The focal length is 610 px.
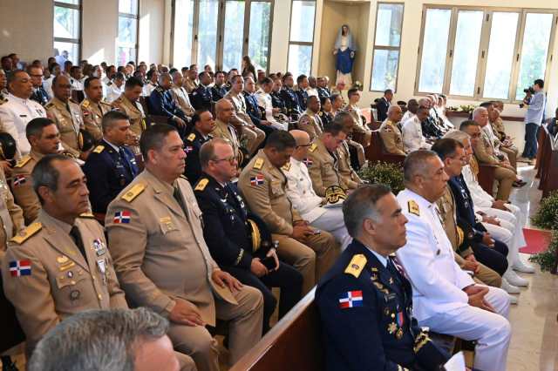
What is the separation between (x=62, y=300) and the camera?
86.4 inches

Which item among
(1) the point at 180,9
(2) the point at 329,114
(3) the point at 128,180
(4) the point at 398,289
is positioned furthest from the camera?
(1) the point at 180,9

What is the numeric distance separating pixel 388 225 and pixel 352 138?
670 centimetres

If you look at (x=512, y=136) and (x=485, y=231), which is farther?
(x=512, y=136)

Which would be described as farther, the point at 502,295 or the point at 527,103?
the point at 527,103

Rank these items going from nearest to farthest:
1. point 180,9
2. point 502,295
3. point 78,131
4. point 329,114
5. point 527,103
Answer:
1. point 502,295
2. point 78,131
3. point 329,114
4. point 527,103
5. point 180,9

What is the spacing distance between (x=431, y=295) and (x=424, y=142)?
565cm

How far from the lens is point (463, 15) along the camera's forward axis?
13836mm

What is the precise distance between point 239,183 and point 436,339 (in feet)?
5.51

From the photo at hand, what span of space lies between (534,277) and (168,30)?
13.2 metres

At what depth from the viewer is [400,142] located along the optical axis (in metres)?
7.90

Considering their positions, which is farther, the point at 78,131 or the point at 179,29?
the point at 179,29

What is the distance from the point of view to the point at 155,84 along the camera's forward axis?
1170 cm

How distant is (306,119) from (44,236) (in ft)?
21.1

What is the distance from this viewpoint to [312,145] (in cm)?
513

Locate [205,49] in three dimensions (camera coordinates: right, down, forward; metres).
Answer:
(-1.94, -3.59, 16.16)

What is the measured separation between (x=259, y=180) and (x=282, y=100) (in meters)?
7.47

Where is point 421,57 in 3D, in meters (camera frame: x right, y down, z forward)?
(3.29, -2.97, 14.18)

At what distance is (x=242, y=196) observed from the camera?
155 inches

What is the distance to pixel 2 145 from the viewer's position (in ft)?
14.7

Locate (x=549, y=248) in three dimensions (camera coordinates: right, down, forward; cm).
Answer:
(200, 47, 454)

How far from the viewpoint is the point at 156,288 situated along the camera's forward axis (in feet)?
8.45

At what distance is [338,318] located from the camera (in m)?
2.02
